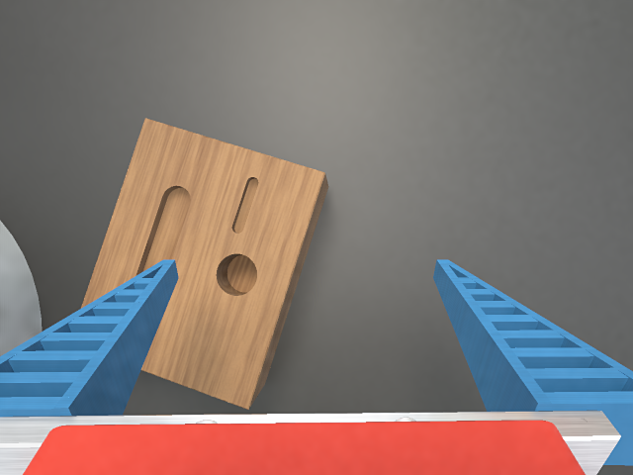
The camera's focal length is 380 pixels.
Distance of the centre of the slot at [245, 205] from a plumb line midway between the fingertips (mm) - 38 millimeters
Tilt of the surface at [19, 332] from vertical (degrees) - 10 deg
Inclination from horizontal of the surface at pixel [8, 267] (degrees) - 80 deg
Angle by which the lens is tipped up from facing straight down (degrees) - 5 deg
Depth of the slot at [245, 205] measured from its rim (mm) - 4 millimeters
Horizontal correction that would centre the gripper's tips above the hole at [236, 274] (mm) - 31 millimeters
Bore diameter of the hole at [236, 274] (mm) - 17 millimeters
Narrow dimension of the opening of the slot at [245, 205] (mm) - 5 millimeters
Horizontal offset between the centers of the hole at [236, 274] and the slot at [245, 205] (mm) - 29 millimeters
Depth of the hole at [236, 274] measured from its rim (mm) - 14 millimeters
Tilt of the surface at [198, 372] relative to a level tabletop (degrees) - 0 deg
